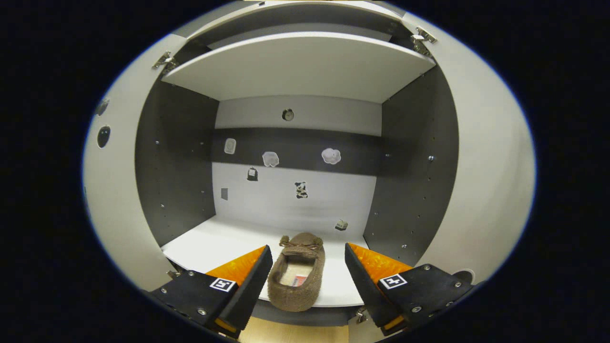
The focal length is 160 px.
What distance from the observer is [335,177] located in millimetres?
404

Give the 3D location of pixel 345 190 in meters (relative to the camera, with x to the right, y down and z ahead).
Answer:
(0.110, 0.049, 0.409)

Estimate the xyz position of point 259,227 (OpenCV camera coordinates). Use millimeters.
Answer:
(-149, 191, 442)

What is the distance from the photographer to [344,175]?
40.0 cm

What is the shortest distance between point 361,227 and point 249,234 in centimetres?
34.6

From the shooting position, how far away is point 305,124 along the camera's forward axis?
0.38 meters

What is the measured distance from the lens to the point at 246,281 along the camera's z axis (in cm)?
7.4

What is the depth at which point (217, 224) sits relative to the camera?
1.362 ft

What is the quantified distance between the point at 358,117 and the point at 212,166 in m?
0.47

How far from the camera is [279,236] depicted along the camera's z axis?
16.28 inches

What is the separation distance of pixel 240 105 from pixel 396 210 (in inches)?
20.10

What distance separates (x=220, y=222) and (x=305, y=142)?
1.321 ft

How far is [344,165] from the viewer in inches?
15.56

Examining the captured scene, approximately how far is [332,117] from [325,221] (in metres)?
0.34

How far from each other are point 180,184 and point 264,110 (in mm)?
324

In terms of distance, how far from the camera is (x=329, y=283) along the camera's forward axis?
0.741ft

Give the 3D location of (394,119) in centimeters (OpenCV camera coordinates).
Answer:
(20.3, -14.4, 28.2)

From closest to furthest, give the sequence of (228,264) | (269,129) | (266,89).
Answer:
(228,264) < (266,89) < (269,129)

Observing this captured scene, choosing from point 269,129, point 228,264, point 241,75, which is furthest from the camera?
point 269,129

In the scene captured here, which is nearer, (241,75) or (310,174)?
(241,75)

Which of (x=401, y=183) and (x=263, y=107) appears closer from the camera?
(x=401, y=183)

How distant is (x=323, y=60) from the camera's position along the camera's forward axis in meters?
0.18

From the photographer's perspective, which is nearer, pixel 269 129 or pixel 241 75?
pixel 241 75
